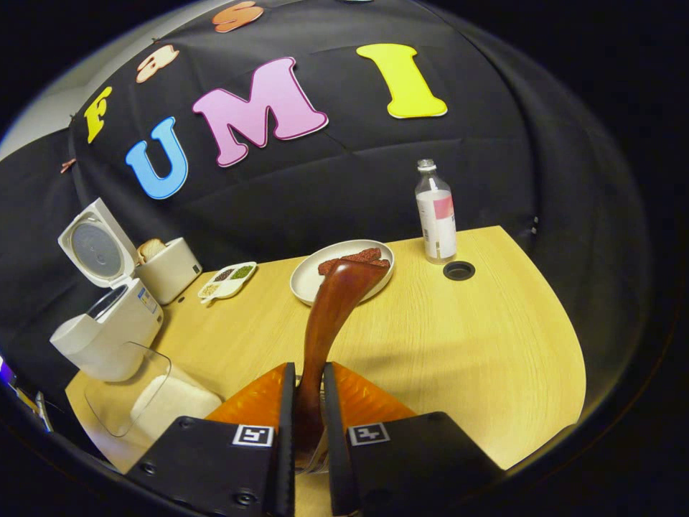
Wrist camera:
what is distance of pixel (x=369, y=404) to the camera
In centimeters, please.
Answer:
8.5 cm from the camera.
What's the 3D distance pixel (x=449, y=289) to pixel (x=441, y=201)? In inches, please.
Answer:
Just about 5.9 in.
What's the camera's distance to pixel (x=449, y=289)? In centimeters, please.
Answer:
Roughly 32.7 cm from the viewpoint.
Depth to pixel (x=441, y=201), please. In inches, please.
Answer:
About 13.0 in.
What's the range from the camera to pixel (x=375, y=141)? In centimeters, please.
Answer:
Close to 50.5 cm.
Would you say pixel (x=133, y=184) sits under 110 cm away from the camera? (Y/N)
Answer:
Y
